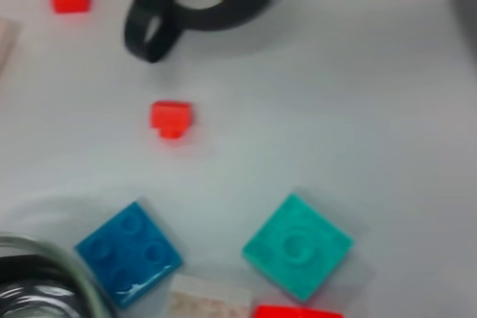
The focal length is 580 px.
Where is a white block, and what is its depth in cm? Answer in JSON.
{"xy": [199, 302], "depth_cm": 23.0}
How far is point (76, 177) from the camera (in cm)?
25.5
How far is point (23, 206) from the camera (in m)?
0.252
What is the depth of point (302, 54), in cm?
26.8
